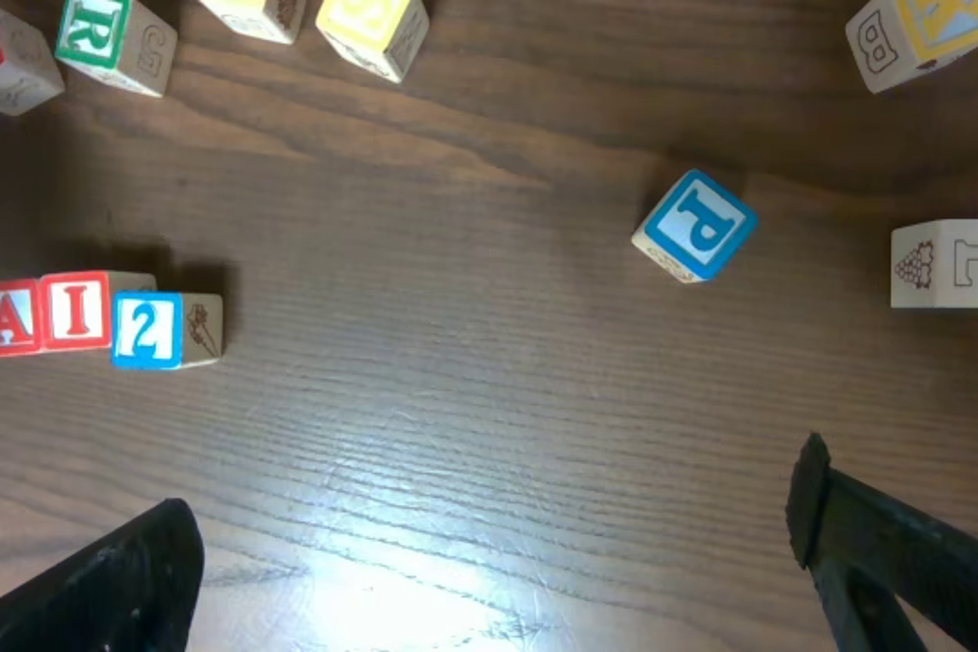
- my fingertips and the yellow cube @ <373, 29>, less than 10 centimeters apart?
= No.
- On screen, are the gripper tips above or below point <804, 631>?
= Above.
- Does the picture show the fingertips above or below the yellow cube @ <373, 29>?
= Below.
